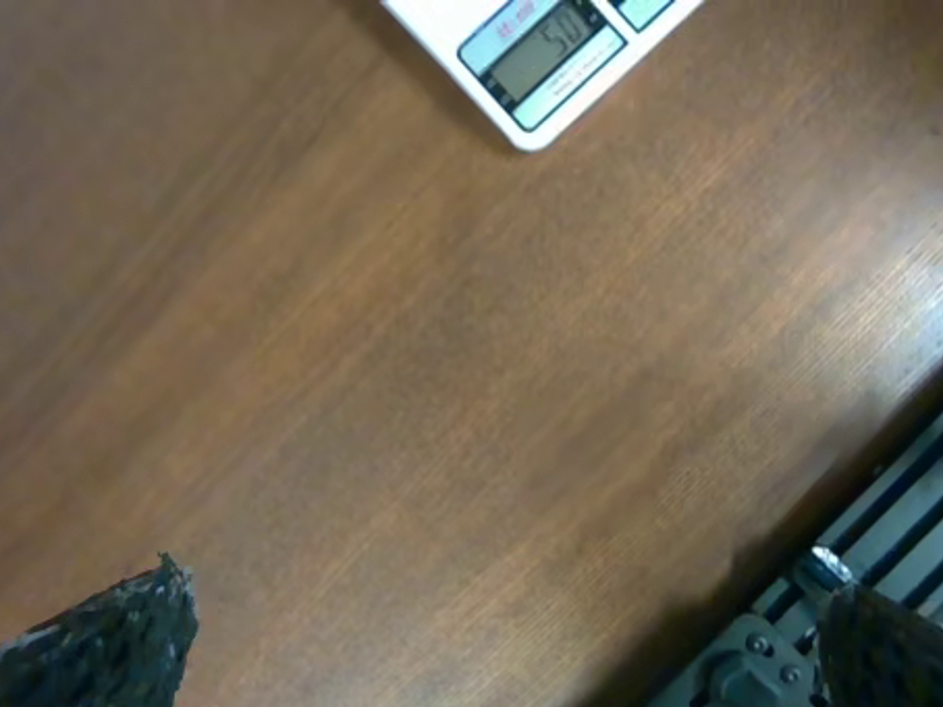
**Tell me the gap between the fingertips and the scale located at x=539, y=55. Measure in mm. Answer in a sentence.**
From the end effector fingertips to the scale located at x=539, y=55 it is 308 mm.

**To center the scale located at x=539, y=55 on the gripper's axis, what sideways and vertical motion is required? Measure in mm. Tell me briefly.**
You'd move 10 mm right and 68 mm up.

